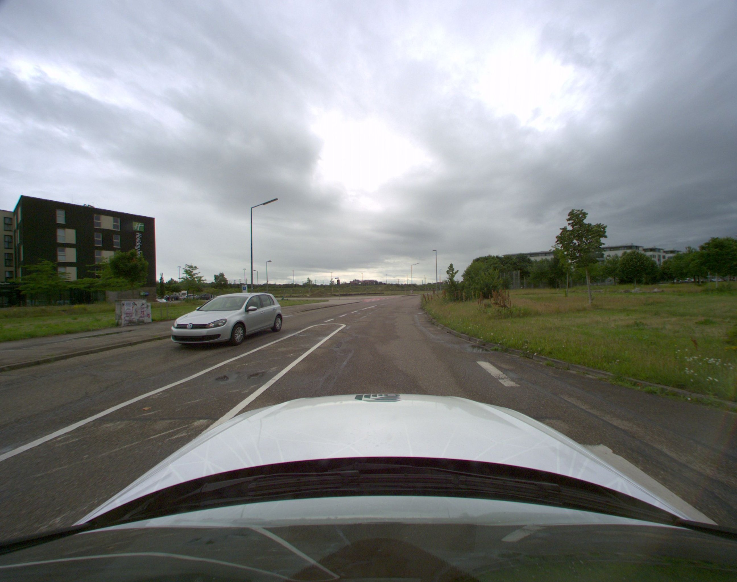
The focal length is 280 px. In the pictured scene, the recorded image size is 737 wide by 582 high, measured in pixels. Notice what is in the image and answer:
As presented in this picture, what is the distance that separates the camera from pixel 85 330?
10120mm

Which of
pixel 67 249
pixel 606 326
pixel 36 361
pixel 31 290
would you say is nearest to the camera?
pixel 36 361

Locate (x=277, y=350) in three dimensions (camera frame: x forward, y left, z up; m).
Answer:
(6.81, 2.39, -1.49)

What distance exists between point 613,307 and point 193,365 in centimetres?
1875

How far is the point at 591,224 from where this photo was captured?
16.1 m

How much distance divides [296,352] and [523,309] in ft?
34.0

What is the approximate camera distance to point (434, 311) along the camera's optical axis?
15.6 m

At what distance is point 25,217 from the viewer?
133ft

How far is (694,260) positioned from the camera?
28.4m

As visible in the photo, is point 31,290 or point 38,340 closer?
point 38,340

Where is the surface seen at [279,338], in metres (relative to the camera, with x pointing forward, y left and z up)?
(8.56, 2.93, -1.50)

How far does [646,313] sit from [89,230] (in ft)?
225

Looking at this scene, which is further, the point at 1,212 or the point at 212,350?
the point at 1,212

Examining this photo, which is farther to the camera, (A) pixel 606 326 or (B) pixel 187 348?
(A) pixel 606 326

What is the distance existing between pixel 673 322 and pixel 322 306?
69.8 ft

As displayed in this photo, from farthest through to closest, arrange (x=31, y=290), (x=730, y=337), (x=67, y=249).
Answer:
(x=67, y=249)
(x=31, y=290)
(x=730, y=337)

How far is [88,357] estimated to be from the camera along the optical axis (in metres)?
6.24

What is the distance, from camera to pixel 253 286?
891 inches

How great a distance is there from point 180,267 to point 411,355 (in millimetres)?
42687

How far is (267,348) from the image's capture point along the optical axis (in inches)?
277

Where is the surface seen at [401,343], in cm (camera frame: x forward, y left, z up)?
(748, -75, -146)

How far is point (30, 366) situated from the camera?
5.57m

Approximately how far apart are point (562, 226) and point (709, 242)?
26.3 m
